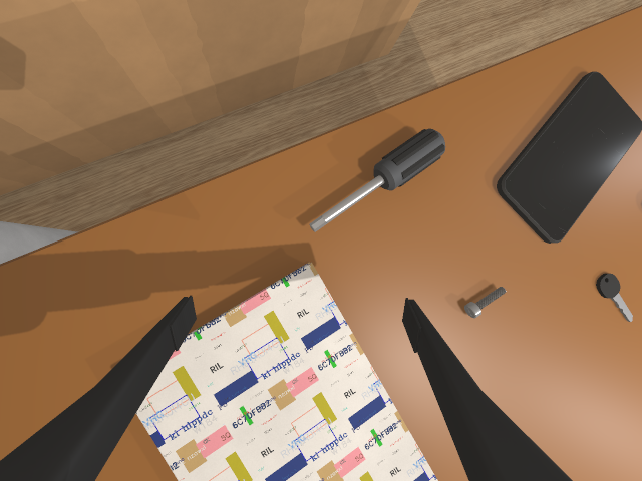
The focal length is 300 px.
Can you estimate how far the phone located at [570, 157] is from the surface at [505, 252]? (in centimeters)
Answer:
9.9
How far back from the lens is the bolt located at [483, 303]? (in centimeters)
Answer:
23.0
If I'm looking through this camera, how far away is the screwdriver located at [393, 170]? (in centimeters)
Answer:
20.6
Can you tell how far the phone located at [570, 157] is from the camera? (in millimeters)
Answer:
252
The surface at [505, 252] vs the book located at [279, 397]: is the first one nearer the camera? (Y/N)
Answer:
N
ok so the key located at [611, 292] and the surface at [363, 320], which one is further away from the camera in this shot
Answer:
key located at [611, 292]
